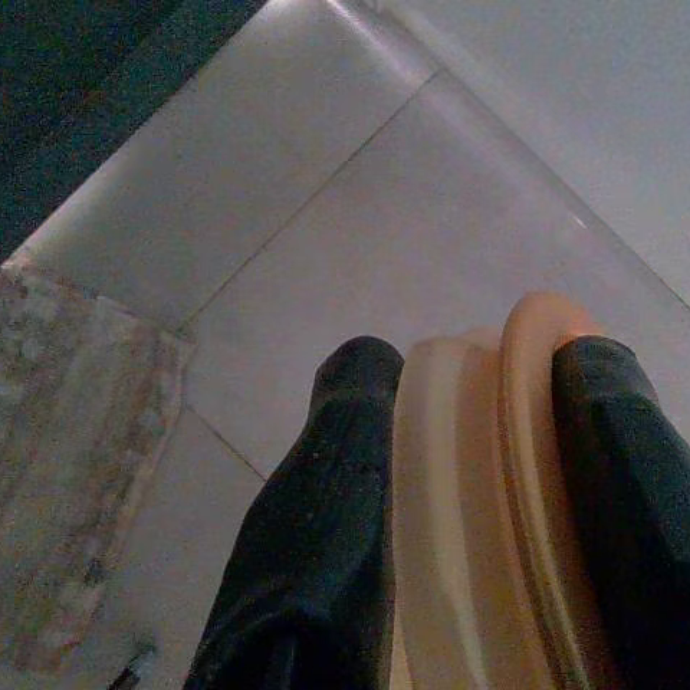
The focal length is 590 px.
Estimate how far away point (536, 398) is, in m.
0.079
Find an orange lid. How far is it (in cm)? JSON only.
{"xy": [480, 476], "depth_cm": 7.0}
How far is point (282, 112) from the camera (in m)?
0.706
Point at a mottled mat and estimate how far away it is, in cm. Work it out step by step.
Position in the image: (56, 476)
Edges: (76, 289), (76, 651)
Apparent size = 651 - 289 = 362 px
Real size ≈ 41.3 cm
Distance = focal length × real size / apparent size = 590 × 41.3 / 362 = 67.3 cm
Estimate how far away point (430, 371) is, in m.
0.082
